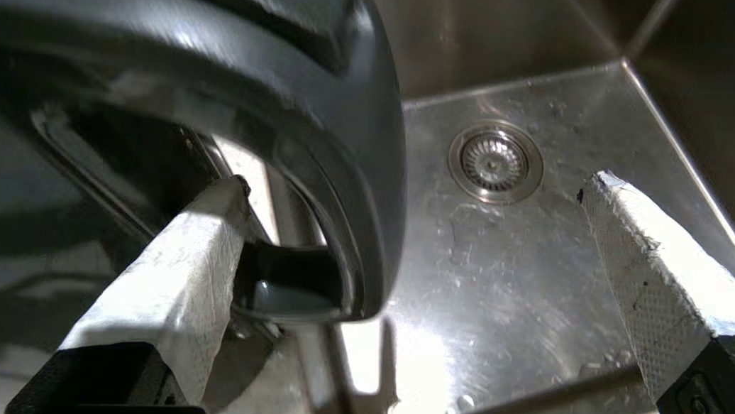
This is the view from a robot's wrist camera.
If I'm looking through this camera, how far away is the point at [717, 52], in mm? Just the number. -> 482
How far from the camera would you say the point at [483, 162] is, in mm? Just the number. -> 536
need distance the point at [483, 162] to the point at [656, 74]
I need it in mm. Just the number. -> 247
